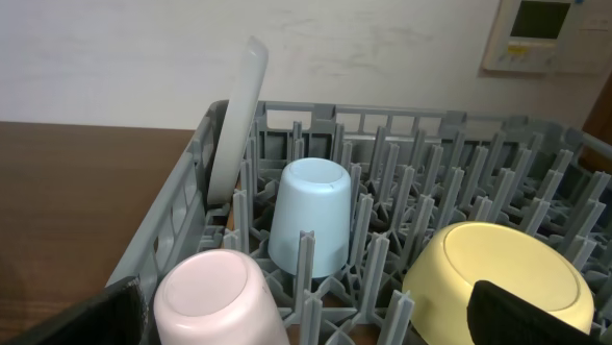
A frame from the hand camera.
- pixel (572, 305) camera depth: 19.6 cm
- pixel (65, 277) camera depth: 30.9 cm
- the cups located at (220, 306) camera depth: 16.8 cm
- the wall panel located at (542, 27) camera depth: 55.8 cm
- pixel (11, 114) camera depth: 59.6 cm
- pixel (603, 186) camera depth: 36.8 cm
